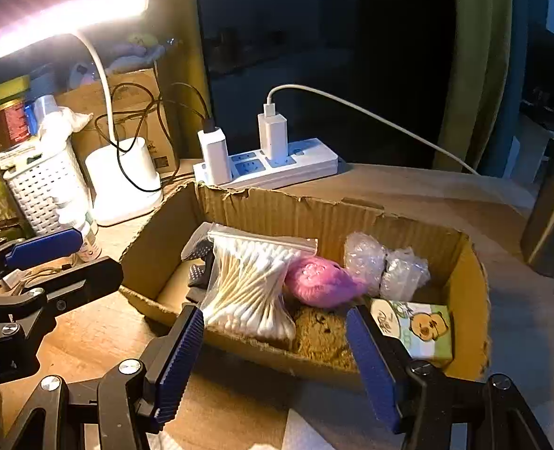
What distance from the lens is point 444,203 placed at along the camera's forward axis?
333mm

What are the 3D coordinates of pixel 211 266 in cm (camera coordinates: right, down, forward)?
(-5.3, 3.4, 23.0)

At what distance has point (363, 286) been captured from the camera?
202 mm

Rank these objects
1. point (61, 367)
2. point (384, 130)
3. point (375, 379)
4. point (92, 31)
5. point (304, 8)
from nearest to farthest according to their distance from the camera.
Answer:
point (375, 379) < point (61, 367) < point (92, 31) < point (304, 8) < point (384, 130)

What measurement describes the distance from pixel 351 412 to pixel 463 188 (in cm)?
34.2

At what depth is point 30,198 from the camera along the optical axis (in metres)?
0.273

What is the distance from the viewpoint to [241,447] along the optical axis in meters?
0.153

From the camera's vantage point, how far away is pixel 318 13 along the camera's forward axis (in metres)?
0.597

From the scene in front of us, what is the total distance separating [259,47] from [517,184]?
2.085 ft

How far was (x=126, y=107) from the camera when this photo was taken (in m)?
0.340

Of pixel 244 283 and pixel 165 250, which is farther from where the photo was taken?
pixel 165 250

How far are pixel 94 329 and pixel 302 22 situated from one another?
761mm

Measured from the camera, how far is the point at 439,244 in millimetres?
208

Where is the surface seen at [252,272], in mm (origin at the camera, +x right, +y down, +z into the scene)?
(-17, 33, 201)

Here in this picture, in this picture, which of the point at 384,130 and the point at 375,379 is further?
the point at 384,130

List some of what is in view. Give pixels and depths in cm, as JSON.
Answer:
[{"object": "open cardboard box", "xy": [326, 213], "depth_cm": 23.7}, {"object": "cartoon tissue pack", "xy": [420, 326], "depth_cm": 17.8}]

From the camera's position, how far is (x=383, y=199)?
0.347 meters

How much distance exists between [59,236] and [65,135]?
0.211 m
